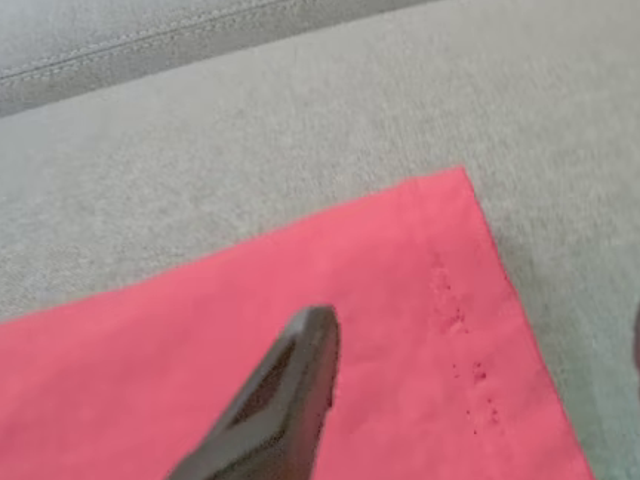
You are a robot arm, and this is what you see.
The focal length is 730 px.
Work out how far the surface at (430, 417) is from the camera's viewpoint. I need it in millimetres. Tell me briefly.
The depth is 135 millimetres.
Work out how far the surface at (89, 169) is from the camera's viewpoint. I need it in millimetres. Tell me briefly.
The depth is 272 millimetres.
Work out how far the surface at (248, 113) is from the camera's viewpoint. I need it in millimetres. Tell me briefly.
The depth is 275 millimetres.
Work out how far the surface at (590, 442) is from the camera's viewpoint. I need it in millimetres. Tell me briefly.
The depth is 134 millimetres.
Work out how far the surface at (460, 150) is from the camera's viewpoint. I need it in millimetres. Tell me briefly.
The depth is 215 millimetres.
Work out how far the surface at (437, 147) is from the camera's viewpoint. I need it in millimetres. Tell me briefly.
The depth is 219 millimetres.
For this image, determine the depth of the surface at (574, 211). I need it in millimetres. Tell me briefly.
About 180 millimetres.
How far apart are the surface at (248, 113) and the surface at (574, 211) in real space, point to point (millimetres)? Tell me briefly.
Estimated: 135 millimetres.
